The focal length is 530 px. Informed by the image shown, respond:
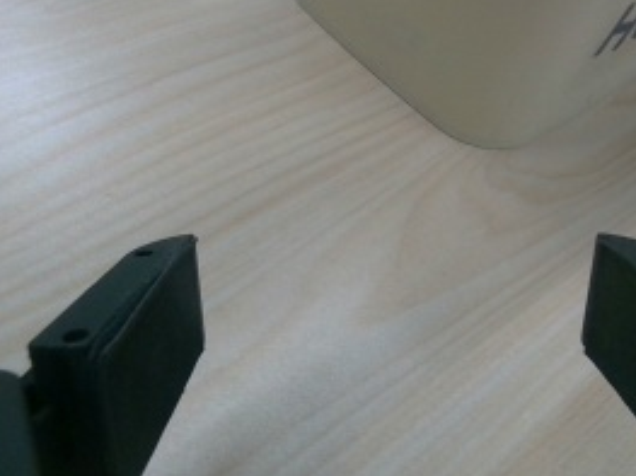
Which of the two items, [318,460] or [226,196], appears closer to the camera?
[318,460]

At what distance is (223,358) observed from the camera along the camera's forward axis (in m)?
0.146

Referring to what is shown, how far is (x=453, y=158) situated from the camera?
196 mm

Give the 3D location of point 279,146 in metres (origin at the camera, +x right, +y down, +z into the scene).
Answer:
(-0.014, -0.034, 0.192)

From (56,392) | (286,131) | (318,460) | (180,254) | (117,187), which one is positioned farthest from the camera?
(286,131)

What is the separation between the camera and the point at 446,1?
16.9 centimetres

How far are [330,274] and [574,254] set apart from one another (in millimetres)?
85

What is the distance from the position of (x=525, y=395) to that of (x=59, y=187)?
0.158m

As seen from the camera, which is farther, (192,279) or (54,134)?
(54,134)

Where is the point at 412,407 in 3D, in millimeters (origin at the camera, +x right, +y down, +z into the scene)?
(26, 46, 141)

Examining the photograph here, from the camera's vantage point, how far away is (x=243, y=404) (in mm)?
139

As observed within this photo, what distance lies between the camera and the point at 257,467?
0.131 m

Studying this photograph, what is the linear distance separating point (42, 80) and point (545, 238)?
0.193m

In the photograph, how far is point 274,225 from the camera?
172 mm

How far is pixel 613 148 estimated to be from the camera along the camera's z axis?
0.676 feet

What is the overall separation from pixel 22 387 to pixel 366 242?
0.118 metres

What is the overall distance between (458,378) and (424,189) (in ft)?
0.226

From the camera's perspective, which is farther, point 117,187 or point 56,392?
point 117,187

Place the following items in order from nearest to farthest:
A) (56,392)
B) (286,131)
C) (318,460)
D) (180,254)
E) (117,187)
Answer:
1. (56,392)
2. (180,254)
3. (318,460)
4. (117,187)
5. (286,131)

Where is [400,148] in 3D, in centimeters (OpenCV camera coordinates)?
(3.1, -3.4, 19.7)

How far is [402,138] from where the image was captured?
0.199 m

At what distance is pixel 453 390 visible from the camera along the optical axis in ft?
0.475
